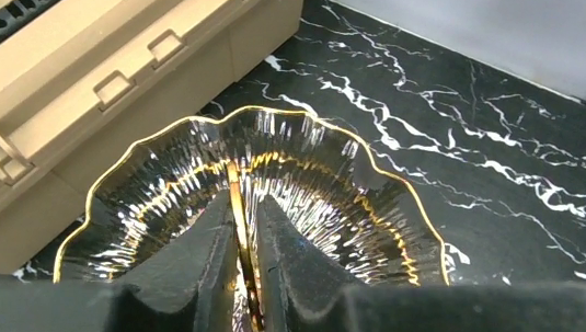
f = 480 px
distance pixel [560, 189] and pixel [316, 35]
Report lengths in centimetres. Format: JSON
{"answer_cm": 30.7}
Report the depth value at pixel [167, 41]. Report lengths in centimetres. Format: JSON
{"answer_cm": 33.8}
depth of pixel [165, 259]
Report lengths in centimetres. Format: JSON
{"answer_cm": 9.1}
